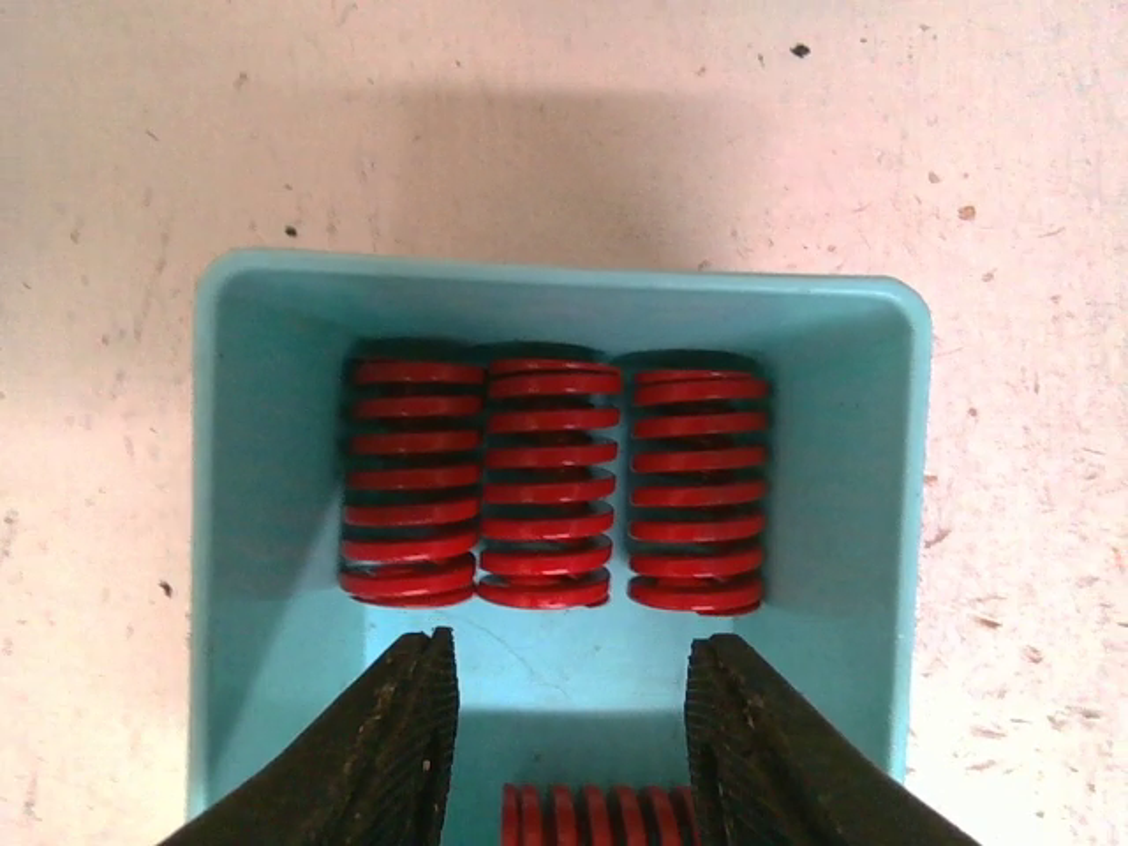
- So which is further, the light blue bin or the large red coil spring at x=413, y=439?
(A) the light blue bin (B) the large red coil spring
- (A)
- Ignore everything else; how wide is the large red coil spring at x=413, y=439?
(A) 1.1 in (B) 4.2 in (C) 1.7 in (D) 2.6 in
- (A)
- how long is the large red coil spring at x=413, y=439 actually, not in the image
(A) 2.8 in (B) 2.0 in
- (B)
